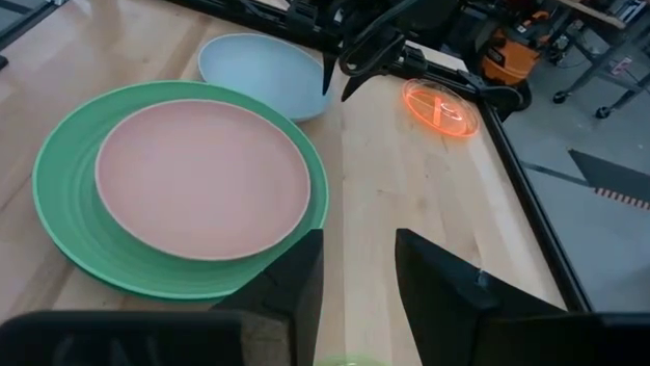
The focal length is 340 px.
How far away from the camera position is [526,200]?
0.513 meters

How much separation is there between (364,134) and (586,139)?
3275mm

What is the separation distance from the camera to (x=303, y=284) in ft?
0.222

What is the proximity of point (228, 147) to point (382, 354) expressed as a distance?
0.829 ft

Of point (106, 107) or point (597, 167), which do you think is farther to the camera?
point (597, 167)

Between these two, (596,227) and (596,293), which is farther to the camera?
(596,227)

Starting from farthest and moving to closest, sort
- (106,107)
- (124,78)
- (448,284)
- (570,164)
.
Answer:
(570,164) → (124,78) → (106,107) → (448,284)

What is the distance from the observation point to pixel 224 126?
0.363 m

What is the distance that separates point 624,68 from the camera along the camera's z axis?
3.164 m

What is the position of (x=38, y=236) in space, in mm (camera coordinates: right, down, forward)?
(-232, 43, 269)

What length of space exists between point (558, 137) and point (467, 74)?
8.523 feet

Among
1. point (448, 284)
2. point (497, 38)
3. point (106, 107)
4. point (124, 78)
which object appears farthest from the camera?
point (497, 38)

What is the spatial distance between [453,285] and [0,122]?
429 mm

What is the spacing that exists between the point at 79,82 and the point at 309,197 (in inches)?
11.82

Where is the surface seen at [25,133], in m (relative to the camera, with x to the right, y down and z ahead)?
(-0.289, -0.048, 0.322)

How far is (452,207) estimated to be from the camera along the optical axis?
46.0 centimetres

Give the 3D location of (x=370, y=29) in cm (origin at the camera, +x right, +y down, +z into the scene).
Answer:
(4.4, -14.9, 32.6)

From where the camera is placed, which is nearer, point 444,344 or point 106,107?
point 444,344

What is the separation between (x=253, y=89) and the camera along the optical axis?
47.3cm

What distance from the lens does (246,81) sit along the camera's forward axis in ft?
1.569

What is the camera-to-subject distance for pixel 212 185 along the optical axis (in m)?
0.323

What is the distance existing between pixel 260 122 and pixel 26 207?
0.220m

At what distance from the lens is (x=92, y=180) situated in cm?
28.1
